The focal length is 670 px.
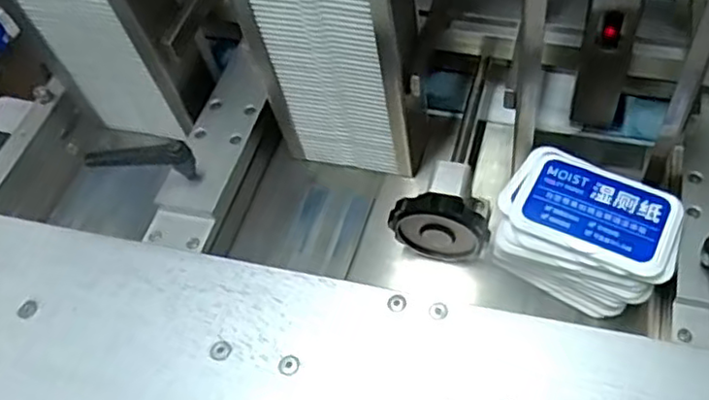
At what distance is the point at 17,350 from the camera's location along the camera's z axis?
1.636ft

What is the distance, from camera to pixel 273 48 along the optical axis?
503mm

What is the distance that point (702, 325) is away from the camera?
0.43 meters

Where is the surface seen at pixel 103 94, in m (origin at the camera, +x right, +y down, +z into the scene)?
(-0.216, -0.091, 0.622)

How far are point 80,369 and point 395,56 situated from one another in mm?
306

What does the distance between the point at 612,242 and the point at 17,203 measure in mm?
503

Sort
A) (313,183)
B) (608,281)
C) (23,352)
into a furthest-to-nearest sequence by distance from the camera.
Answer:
(313,183)
(23,352)
(608,281)

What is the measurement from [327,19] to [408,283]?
0.691 ft

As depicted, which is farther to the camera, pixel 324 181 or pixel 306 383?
pixel 324 181

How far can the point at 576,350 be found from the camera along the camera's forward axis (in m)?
0.43

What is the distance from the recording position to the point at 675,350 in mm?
416

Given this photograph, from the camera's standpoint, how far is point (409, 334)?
46.2 centimetres

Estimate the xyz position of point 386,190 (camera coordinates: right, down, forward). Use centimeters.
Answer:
(2.9, -0.8, 58.2)

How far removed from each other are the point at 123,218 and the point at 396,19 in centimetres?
29.8

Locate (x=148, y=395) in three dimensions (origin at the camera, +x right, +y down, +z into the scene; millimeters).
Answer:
(-136, 131, 464)

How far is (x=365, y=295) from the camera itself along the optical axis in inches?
18.82

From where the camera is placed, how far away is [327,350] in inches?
18.27

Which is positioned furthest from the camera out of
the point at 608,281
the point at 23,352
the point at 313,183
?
the point at 313,183

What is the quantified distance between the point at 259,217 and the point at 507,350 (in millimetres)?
258

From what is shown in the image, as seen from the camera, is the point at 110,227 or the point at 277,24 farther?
the point at 110,227

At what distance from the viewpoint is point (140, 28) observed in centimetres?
52.9

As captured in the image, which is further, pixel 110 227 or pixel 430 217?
pixel 110 227

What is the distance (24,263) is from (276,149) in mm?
215
